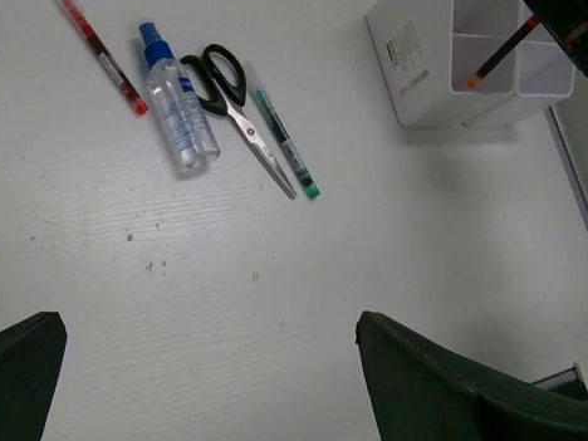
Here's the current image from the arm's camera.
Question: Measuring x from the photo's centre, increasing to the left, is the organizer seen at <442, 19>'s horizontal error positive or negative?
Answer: negative

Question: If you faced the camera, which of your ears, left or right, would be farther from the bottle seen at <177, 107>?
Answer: left

